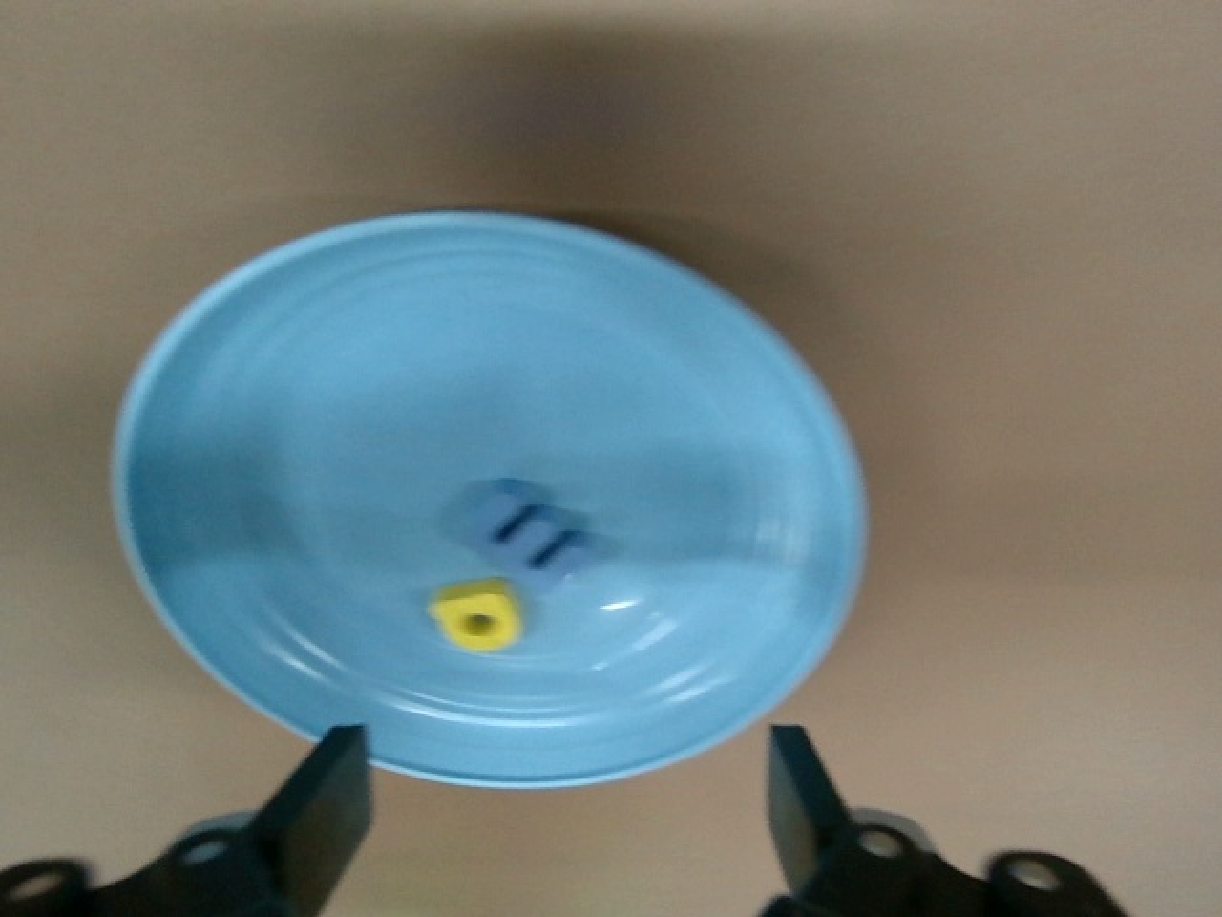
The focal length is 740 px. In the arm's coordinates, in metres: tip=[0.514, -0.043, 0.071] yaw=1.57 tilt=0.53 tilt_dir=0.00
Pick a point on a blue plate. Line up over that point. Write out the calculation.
Blue plate: pixel (392, 363)
Spot straight below the gripper: (580, 542)
Error right in the image ≈ -0.046 m
Error up in the image ≈ 0.058 m
Image right, in the arm's axes = (cos(yaw), sin(yaw)) = (cos(1.57), sin(1.57)) = (0.001, 1.000)
Image up, in the arm's axes = (-sin(yaw), cos(yaw)) = (-1.000, 0.001)
Move = error right × image right + error up × image up = -0.046 × (0.001, 1.000) + 0.058 × (-1.000, 0.001) = (-0.058, -0.046) m
Goal = tip + move = (0.514, -0.043) + (-0.058, -0.046) = (0.456, -0.089) m
Length of the move = √((-0.058)² + (-0.046)²) = 0.074 m
Lined up already (within 0.02 m)? 0.074 ≥ 0.02, so no
